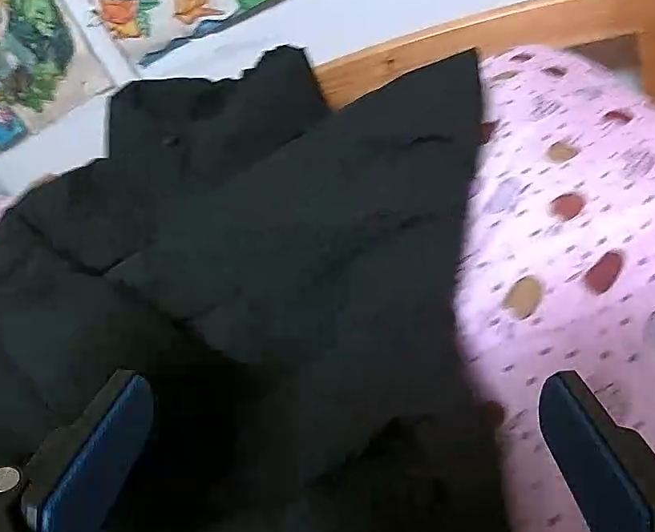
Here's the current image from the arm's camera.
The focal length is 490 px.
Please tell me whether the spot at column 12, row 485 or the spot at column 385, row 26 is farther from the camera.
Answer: The spot at column 385, row 26.
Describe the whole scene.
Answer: A dark padded garment that looks like a coat lies over a bed with pink bedding covered in spots and small marks. Behind it are a wooden bed frame and a pale wall with colorful pictures on it. Two gripper fingers with blue pads reach in from the lower left and lower right.
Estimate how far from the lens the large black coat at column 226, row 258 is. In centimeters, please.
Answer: ~28.9 cm.
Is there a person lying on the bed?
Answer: No, no person can be seen on the bed.
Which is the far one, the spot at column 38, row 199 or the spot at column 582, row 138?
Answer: The spot at column 38, row 199.
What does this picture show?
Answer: A black padded garment, which looks like a coat, is spread out on a bed with pink patterned bedding, with two gripper fingers at the bottom of the view.
